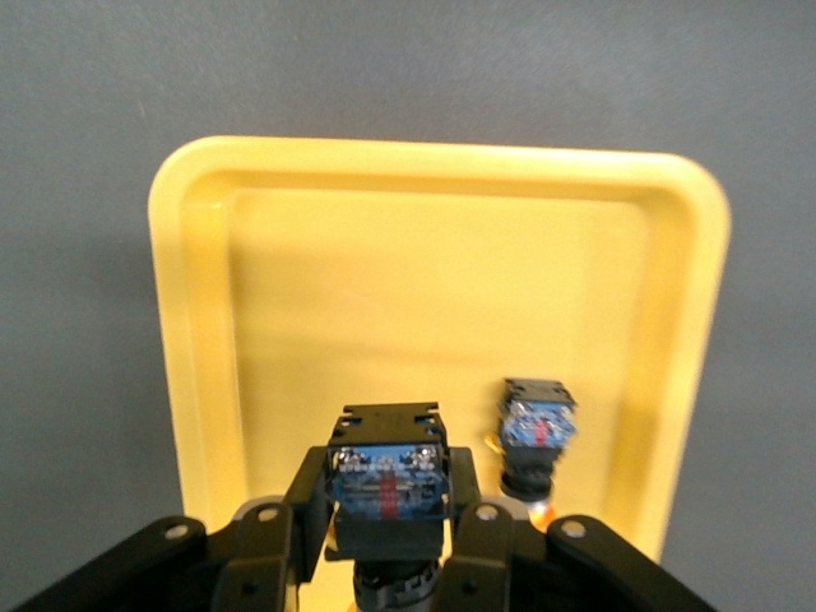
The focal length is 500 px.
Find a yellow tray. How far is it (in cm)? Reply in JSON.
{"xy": [335, 273], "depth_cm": 25.9}
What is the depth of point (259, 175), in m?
0.229
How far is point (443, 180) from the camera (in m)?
0.225
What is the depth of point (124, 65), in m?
0.237
